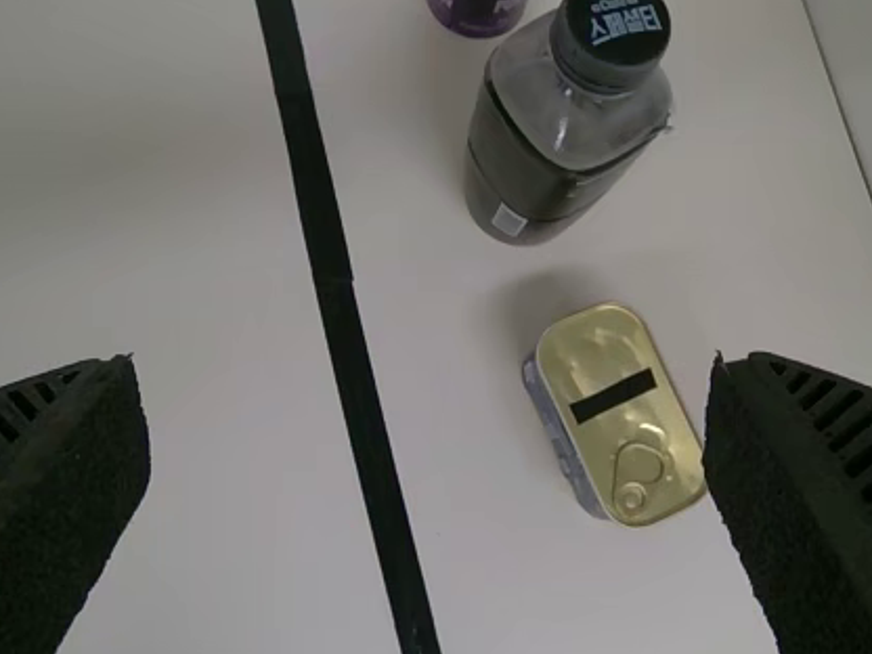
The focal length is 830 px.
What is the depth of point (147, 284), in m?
0.400
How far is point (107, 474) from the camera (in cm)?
10.1
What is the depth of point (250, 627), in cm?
37.4
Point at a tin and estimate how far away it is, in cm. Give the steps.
Position in the image: (621, 422)
Endpoints: (566, 316), (662, 519)
Span in pixels = √((662 - 566)² + (519 - 316)²) = 225 px
Actual span ≈ 10.1 cm
Distance from the camera = focal length · actual span / span in pixels = 830 · 10.1 / 225 = 37.3 cm
